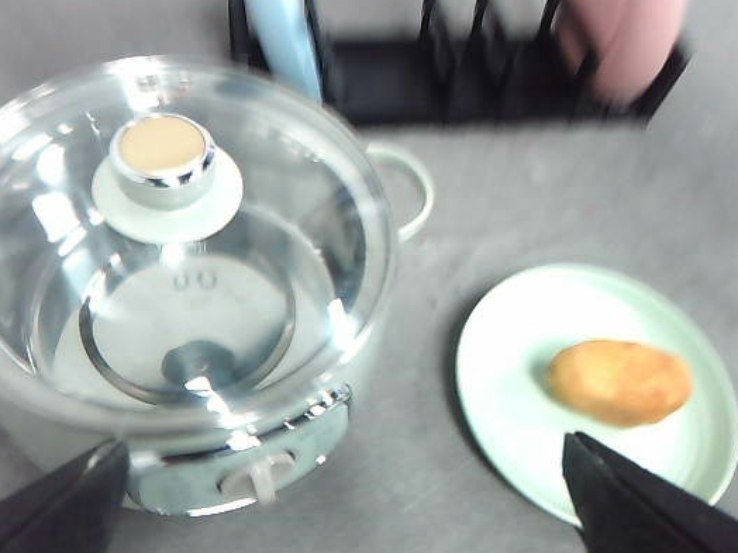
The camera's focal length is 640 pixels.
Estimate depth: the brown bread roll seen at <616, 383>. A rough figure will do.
Depth: 429 millimetres.
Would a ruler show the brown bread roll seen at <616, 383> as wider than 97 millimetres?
no
